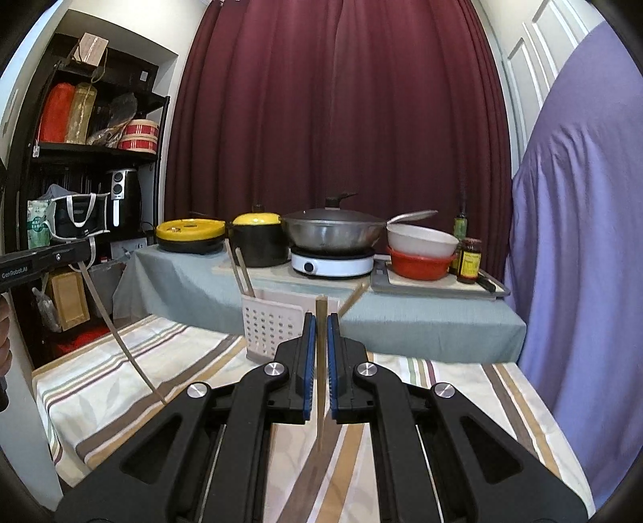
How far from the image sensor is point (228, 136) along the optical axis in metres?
1.11

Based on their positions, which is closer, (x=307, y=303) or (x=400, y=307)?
(x=307, y=303)

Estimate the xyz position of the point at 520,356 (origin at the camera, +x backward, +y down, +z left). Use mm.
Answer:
(-466, 261, -536)

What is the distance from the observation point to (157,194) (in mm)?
1065

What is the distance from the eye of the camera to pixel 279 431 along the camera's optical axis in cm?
29.6

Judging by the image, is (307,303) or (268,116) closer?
(307,303)

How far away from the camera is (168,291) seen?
747 mm

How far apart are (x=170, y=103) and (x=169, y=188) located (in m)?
0.53

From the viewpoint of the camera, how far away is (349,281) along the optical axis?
682 millimetres

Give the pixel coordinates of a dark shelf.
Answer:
(81, 158)

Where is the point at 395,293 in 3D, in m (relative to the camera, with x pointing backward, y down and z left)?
(-0.626, 0.090, -0.194)

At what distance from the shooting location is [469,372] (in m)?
0.42

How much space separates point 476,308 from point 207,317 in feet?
2.51

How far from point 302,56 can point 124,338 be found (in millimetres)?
1374

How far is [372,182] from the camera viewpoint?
3.325ft

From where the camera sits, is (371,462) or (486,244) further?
(486,244)

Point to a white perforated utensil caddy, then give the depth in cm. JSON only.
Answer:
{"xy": [273, 326], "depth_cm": 44.2}

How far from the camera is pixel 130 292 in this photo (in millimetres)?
769

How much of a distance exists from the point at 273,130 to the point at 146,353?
107.4 centimetres
